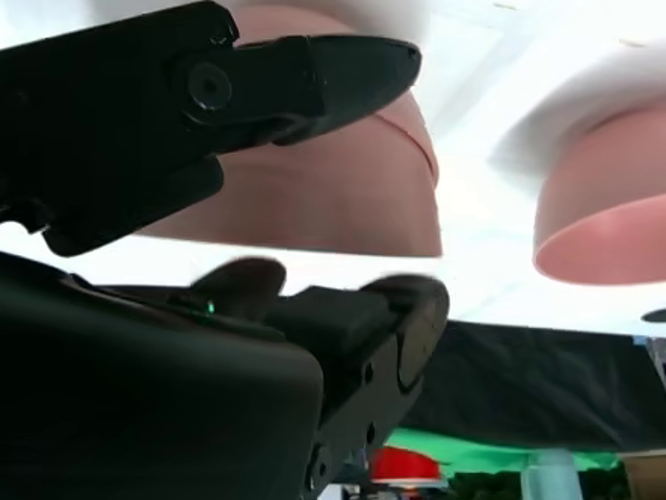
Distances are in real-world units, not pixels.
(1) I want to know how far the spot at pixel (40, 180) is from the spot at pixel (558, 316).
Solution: around 58.8 cm
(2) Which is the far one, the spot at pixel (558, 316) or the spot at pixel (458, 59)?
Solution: the spot at pixel (558, 316)
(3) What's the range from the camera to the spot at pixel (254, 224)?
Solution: around 14.6 cm
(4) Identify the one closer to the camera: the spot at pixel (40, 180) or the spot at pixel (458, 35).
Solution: the spot at pixel (40, 180)
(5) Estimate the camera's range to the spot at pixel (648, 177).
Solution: around 23.0 cm
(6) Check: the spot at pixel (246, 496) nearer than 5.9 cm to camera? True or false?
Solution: false
